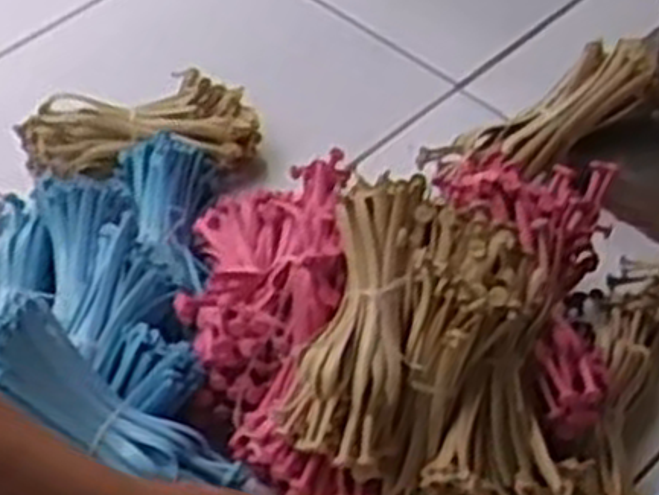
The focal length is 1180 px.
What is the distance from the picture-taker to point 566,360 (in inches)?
32.04

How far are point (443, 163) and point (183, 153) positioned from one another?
22.4cm

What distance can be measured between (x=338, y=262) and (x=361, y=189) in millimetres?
54

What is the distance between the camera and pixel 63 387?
818mm

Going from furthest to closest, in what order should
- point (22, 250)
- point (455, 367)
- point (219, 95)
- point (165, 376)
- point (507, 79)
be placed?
point (507, 79) → point (219, 95) → point (22, 250) → point (165, 376) → point (455, 367)

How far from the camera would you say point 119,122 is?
3.505ft

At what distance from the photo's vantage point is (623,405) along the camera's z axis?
850 millimetres

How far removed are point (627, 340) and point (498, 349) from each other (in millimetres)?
150

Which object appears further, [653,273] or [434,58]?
[434,58]

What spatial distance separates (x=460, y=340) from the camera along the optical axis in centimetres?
73.7

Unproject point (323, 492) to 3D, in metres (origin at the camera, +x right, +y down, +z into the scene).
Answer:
(-0.004, 0.167, 0.807)

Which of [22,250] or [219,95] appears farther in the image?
[219,95]

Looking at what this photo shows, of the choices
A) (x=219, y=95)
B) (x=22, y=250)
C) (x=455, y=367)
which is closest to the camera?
(x=455, y=367)

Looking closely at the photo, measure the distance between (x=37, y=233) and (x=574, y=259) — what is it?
0.43 m

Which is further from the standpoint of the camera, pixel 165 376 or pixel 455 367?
pixel 165 376

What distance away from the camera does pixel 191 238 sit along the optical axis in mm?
1013

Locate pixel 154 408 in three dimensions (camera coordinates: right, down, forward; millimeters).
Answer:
(-123, 114, 846)

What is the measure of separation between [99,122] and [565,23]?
1.818 ft

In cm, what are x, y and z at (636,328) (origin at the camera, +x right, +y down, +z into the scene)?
(23.7, 6.2, 89.5)

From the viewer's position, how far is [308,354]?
2.575 ft

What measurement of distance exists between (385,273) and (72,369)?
0.745 feet

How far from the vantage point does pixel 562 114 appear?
3.279 ft

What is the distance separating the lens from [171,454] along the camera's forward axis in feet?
2.69
